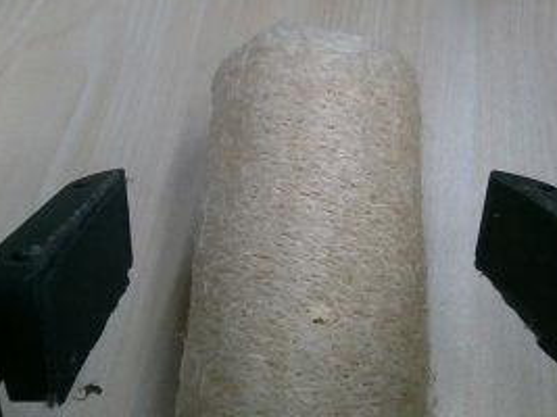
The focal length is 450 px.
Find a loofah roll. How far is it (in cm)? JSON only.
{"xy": [305, 336], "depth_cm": 7.3}
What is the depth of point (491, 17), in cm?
15.6
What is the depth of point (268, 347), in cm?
7.2
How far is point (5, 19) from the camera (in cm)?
15.4
